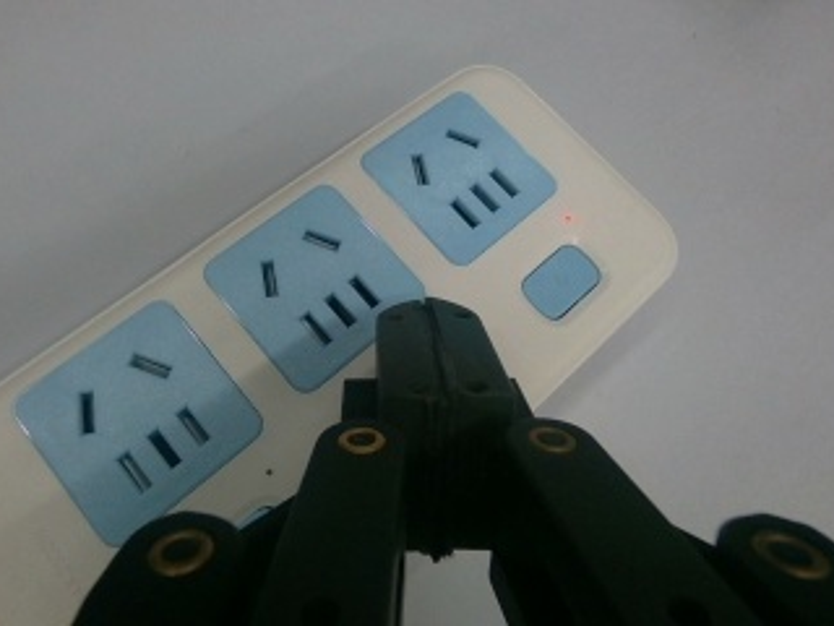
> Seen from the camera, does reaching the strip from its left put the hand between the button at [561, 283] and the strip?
no
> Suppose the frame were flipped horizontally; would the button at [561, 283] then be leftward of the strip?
yes
